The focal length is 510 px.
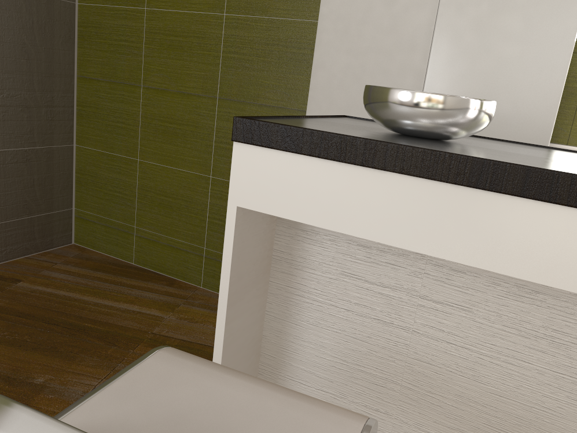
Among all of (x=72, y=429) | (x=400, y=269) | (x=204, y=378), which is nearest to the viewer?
(x=72, y=429)

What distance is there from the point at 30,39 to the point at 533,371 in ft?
9.50

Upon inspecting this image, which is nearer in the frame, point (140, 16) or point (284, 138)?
point (284, 138)

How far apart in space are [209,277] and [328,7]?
157 cm

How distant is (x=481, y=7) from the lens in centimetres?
206

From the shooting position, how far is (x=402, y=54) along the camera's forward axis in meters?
2.23

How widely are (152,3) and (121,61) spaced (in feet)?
1.25

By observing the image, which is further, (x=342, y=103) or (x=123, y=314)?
(x=123, y=314)

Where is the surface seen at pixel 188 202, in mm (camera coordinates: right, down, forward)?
(-564, -80, 2908)

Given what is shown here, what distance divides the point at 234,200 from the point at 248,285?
253 mm

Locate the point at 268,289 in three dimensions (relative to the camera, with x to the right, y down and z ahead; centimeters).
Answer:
(-6, 20, 139)

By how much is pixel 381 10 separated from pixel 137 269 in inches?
79.0

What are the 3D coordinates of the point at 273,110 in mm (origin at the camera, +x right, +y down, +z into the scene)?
(-75, -530, 2562)

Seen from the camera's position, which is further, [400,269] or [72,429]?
[400,269]

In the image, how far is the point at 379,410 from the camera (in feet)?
4.28

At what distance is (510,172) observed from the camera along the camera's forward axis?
0.87 meters

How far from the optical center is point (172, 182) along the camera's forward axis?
9.63 feet

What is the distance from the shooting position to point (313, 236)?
4.27ft

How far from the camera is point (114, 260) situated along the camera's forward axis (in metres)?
3.22

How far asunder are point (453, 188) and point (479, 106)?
0.29 metres

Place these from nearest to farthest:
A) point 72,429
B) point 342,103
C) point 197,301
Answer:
point 72,429
point 342,103
point 197,301

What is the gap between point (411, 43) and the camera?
2207 millimetres

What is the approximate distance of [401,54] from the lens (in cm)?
224
